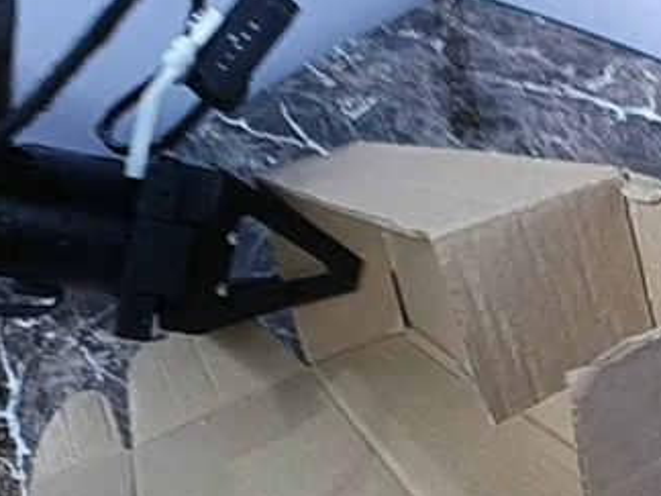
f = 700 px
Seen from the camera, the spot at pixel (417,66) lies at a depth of 723 millimeters.
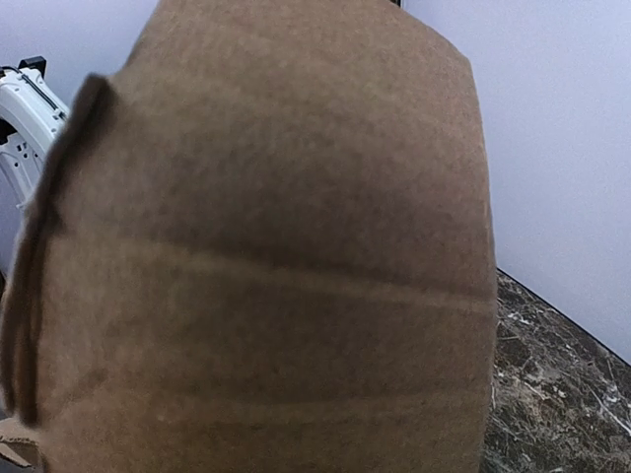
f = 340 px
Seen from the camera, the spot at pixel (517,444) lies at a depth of 314 millimeters.
